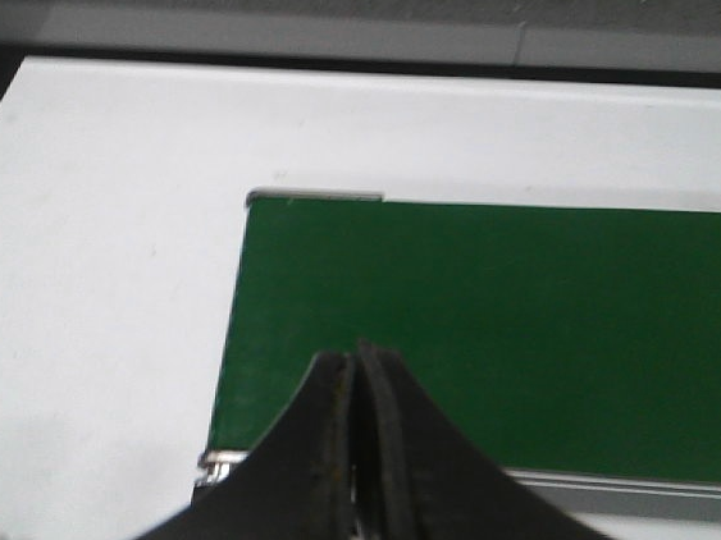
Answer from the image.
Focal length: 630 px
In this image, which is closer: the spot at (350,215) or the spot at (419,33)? the spot at (350,215)
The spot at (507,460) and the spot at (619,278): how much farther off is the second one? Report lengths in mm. 49 millimetres
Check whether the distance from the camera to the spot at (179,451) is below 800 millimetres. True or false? true
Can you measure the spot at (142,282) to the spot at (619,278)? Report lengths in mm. 287 millimetres
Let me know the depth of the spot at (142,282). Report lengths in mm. 409 millimetres
